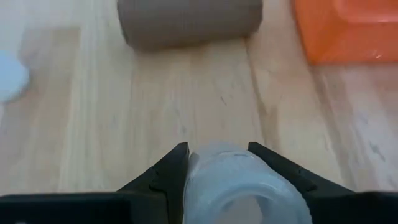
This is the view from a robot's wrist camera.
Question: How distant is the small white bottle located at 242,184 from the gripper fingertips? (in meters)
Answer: Close to 0.043 m.

